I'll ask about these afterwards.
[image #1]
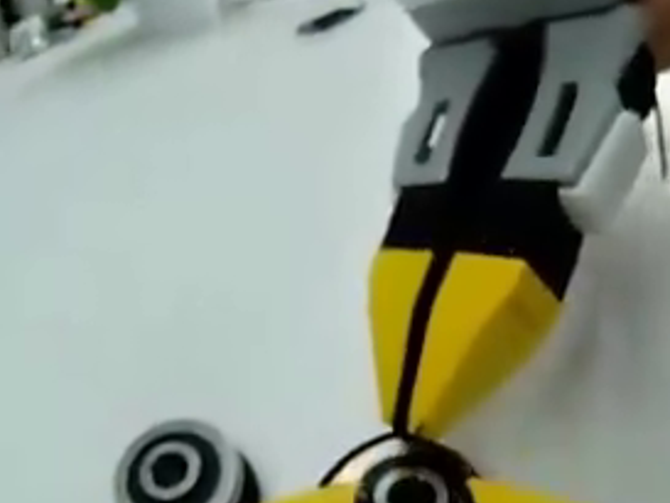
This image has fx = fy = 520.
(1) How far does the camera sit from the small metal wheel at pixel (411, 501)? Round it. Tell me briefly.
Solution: Depth: 12 cm.
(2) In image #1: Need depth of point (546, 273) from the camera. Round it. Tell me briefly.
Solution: That's 12 cm.
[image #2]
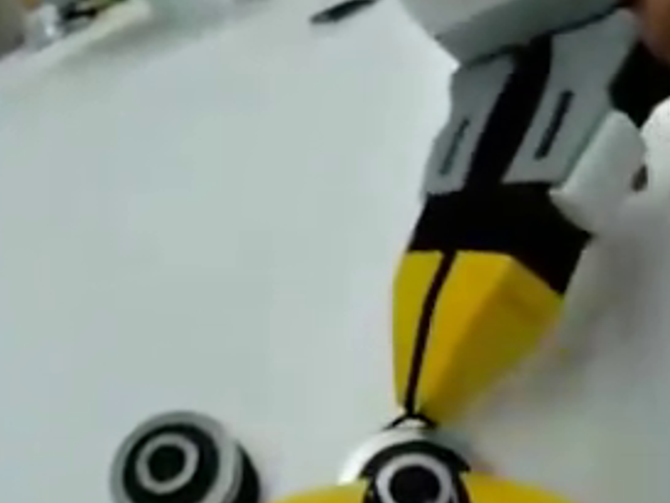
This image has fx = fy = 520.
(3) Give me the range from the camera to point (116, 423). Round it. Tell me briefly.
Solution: Maybe 17 cm.
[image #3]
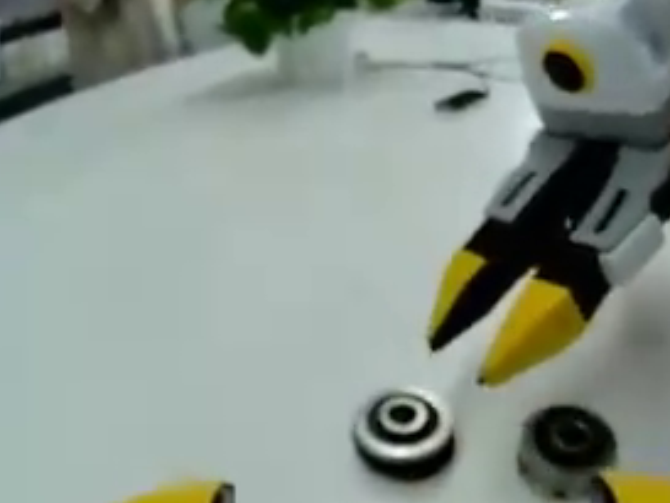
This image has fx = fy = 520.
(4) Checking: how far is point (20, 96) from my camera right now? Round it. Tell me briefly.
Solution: 217 cm from the camera.
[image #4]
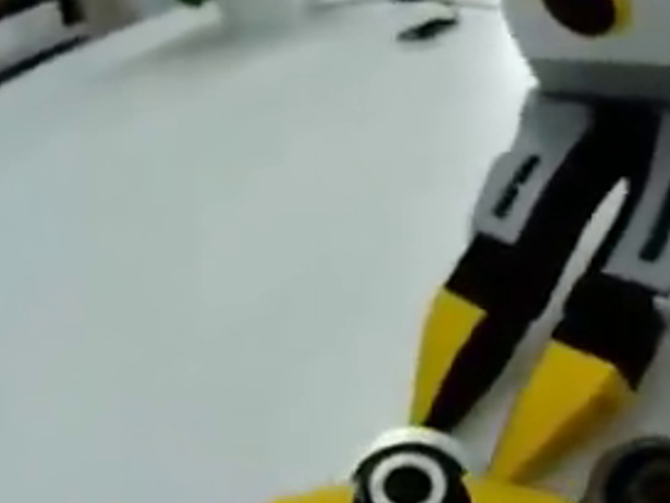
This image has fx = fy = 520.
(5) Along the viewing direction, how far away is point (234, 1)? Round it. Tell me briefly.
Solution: It's roughly 70 cm from the lens.
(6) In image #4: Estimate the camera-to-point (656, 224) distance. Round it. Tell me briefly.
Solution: Point (656, 224) sits about 12 cm away.
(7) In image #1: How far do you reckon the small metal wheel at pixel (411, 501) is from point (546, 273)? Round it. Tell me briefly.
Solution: Just about 7 cm.
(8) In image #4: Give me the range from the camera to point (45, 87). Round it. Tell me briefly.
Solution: Roughly 75 cm.
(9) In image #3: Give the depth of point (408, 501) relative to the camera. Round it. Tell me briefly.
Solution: It's about 19 cm away.
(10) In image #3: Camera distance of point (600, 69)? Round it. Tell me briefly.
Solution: About 19 cm from the camera.
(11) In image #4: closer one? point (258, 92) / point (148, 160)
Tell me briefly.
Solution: That's point (148, 160).
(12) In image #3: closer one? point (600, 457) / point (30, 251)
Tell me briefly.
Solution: That would be point (600, 457).
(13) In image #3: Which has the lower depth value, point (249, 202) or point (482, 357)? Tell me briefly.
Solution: That's point (482, 357).
